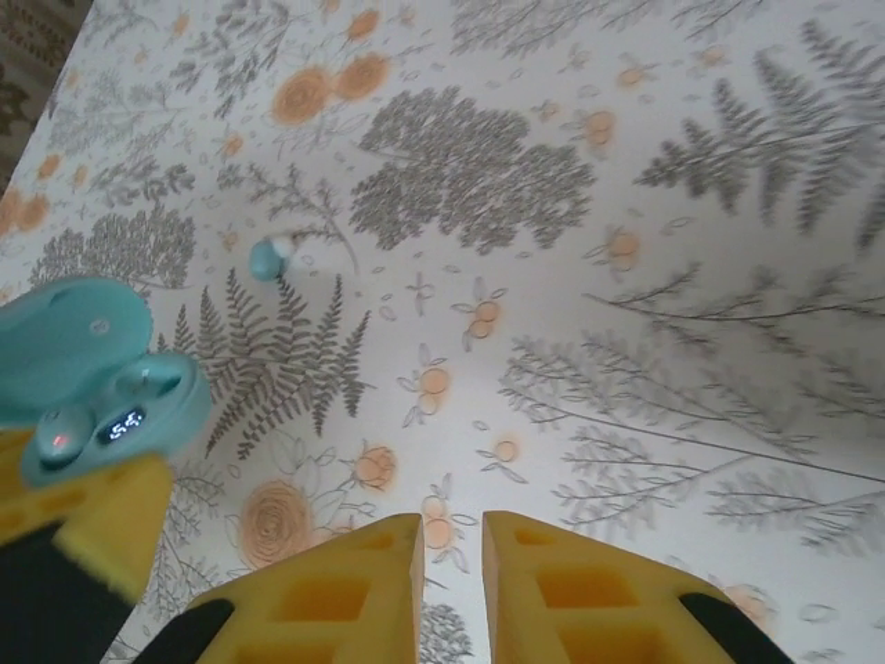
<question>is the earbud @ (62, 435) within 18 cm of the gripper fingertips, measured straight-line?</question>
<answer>yes</answer>
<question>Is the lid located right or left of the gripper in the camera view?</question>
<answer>left</answer>
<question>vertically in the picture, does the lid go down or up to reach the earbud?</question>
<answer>down</answer>
